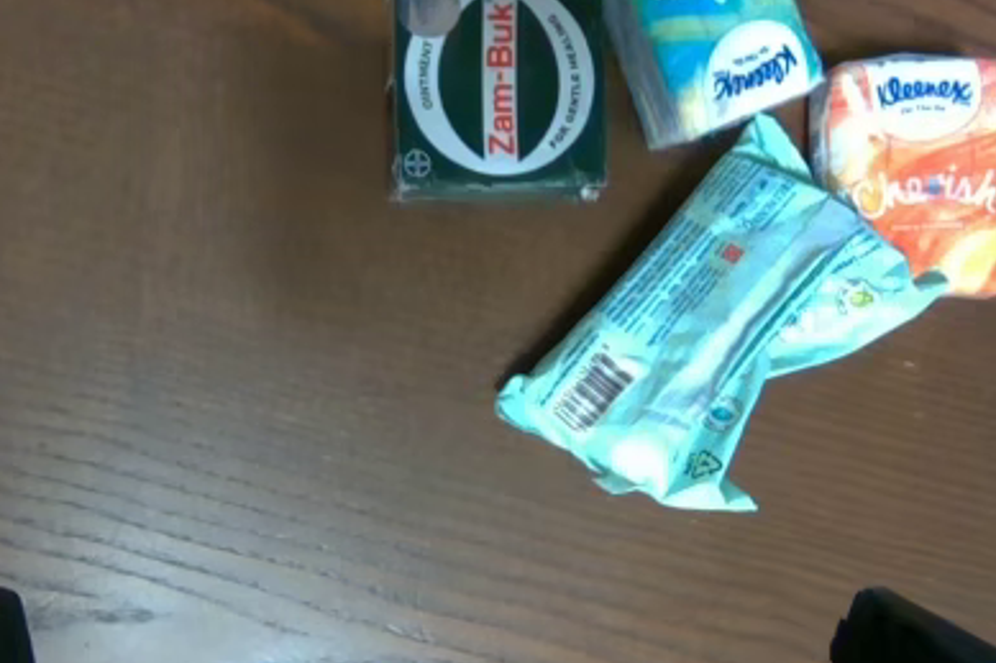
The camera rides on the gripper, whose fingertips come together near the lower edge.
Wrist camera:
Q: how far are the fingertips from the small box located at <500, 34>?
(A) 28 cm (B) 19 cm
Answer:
B
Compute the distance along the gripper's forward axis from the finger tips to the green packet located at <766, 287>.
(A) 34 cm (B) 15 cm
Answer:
B
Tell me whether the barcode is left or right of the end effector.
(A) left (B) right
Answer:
B
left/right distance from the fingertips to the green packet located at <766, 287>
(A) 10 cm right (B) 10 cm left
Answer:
A
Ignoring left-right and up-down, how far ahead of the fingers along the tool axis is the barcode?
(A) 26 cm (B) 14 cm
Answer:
B
